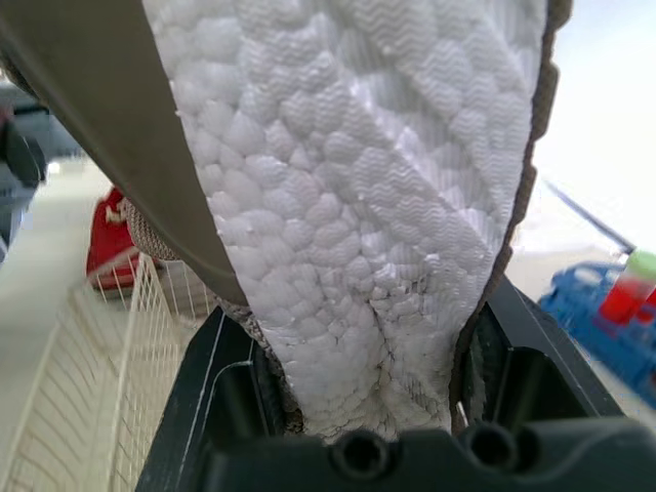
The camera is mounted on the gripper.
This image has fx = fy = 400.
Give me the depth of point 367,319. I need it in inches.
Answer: 2.5
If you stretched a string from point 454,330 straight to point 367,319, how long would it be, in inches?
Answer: 0.6
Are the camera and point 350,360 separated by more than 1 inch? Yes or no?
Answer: yes
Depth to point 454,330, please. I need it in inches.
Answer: 2.7
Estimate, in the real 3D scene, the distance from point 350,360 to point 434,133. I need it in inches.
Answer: 1.5
